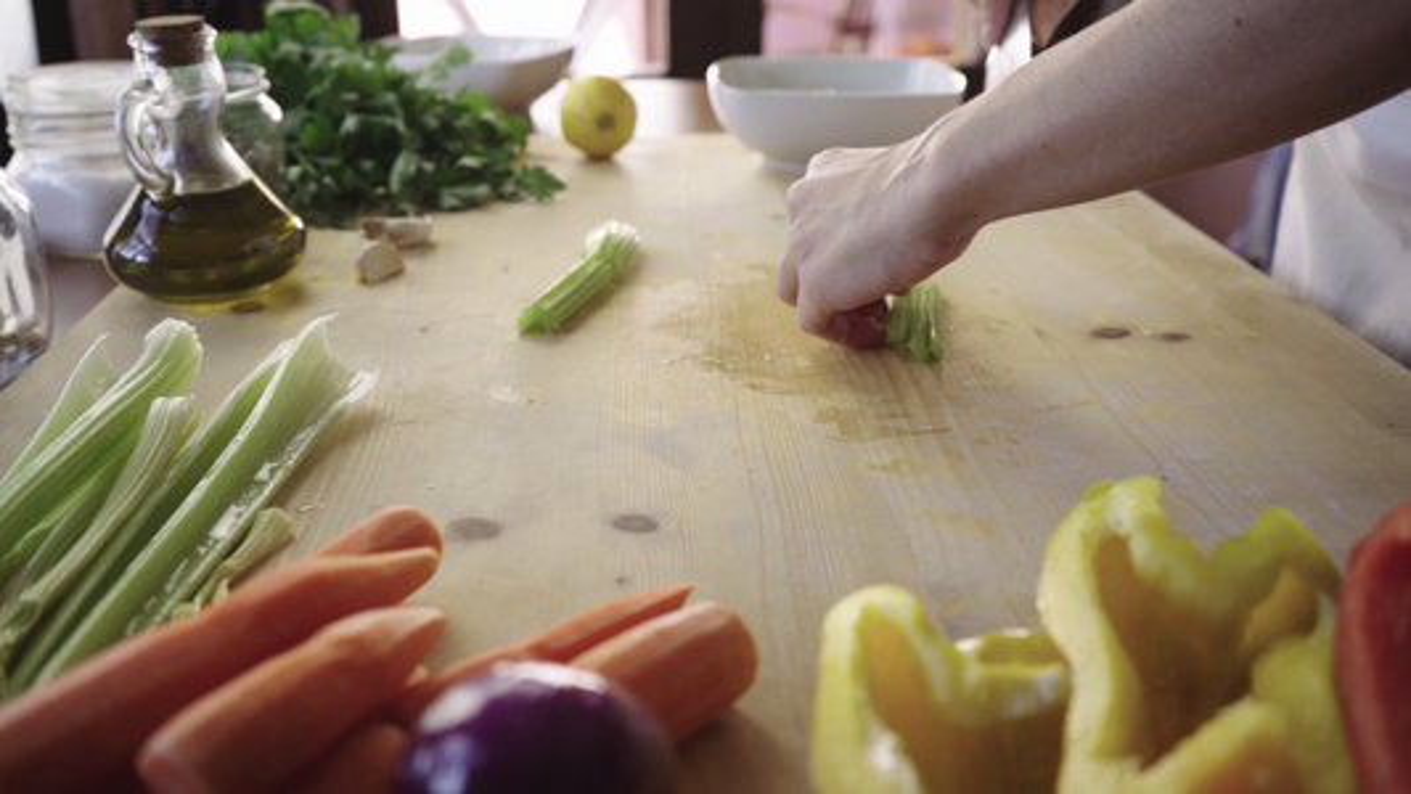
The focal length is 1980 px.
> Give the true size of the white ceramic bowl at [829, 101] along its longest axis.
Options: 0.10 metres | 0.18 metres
0.18 metres
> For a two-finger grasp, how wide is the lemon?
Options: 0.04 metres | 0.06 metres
0.06 metres
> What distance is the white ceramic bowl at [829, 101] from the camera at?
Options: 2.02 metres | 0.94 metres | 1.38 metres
1.38 metres
